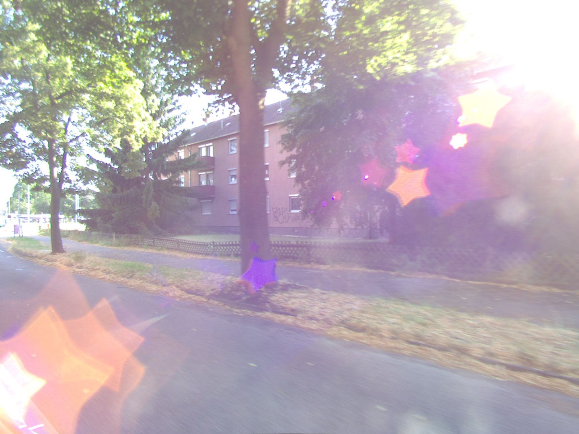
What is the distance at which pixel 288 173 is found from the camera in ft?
94.9

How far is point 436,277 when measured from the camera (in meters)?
8.25

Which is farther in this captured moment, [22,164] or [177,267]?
[22,164]

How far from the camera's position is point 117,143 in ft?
66.1

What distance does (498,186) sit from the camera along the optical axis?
8.51 m

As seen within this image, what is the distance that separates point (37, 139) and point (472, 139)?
17263 mm

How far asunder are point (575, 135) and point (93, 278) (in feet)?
42.3

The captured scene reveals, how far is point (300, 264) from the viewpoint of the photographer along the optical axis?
11038 mm

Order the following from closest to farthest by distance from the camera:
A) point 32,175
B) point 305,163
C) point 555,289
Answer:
point 555,289
point 305,163
point 32,175

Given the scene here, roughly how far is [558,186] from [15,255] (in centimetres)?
2261

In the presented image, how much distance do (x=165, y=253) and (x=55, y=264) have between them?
13.5 ft

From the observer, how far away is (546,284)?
276 inches

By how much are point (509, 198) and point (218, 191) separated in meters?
28.8

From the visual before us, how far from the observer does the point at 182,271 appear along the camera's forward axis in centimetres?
1016

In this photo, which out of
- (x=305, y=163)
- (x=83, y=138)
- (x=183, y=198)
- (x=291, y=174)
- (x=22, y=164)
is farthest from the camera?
(x=183, y=198)

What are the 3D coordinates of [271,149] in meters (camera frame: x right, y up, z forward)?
(-1.47, 5.47, 30.09)

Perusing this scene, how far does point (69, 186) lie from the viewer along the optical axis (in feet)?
57.5

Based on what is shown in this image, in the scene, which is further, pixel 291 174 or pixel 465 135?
pixel 291 174

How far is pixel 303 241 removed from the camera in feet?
36.6

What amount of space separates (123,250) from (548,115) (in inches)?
714

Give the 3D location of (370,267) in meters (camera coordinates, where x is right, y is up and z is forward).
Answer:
(2.15, -1.30, 9.60)

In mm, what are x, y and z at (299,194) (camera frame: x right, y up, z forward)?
(332, 741, 12435)

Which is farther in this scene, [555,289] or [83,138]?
[83,138]
